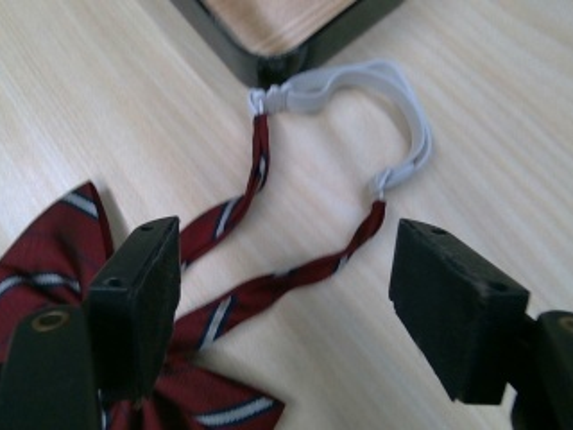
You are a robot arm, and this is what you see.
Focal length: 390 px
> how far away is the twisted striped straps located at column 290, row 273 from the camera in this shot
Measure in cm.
That's 16.0 cm.
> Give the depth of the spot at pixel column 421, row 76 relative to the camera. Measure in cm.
About 18.1 cm.
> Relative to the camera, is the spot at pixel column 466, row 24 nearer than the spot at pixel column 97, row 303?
nope
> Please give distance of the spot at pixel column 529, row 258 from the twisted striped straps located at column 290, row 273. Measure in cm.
Somewhere around 9.8 cm.
